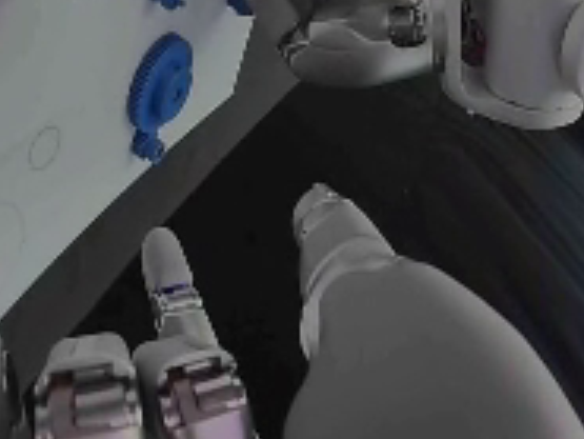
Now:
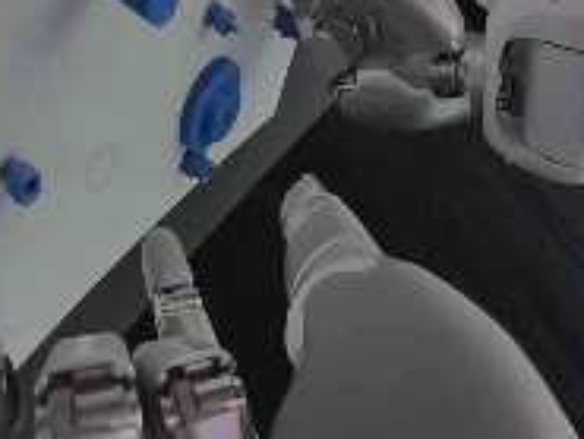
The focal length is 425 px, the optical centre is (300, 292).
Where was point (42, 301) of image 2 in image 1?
out of view
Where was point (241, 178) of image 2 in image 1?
[199, 161]
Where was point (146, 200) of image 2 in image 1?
[95, 183]
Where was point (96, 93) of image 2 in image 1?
[31, 71]
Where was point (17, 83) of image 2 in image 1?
out of view
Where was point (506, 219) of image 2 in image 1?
[474, 202]
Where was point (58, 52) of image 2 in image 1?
out of view
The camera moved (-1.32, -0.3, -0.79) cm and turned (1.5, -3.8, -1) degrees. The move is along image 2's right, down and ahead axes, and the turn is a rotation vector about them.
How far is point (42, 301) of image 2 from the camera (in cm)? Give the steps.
In image 1: out of view, so can't triangulate
Depth by eye ~ 22.7 cm
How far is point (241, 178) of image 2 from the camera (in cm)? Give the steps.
In image 1: (199, 161)
Lens distortion: too large to triangulate
Depth by eye ~ 48.0 cm
